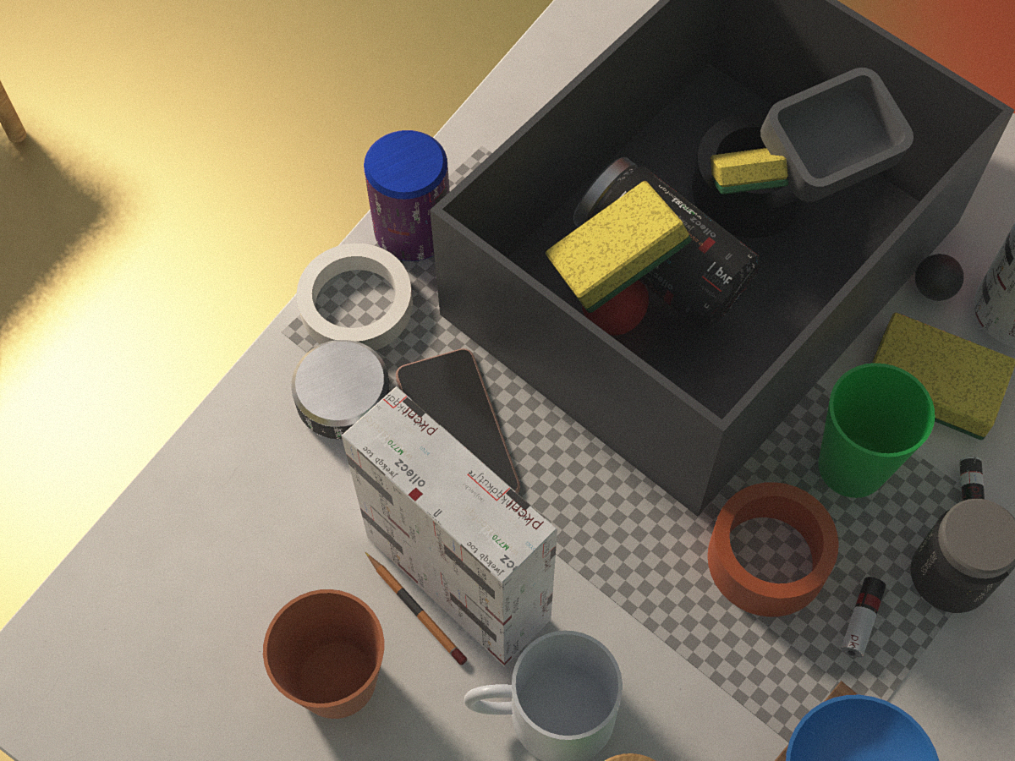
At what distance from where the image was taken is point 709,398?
1.259 meters

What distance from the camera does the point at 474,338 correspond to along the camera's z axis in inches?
50.54

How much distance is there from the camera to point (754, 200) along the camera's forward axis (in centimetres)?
129.8

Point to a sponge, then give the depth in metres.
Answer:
(949, 373), 1.241 metres

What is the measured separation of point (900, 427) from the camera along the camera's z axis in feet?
3.896

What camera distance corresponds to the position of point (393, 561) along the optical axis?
1.190m

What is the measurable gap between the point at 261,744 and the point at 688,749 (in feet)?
1.107

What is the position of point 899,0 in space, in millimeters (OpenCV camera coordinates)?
(631, -612, 2286)

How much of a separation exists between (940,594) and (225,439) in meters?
0.617

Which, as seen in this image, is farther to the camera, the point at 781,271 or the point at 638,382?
the point at 781,271

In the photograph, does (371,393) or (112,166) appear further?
(112,166)

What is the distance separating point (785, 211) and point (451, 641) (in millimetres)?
499

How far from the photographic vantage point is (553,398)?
49.30 inches

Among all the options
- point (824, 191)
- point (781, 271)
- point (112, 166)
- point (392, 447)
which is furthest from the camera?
point (112, 166)

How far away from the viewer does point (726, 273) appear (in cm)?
119.0

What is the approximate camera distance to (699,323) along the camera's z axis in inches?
47.81

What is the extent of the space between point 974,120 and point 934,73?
54mm

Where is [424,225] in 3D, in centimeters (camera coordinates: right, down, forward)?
(-7.5, -14.0, 127.7)
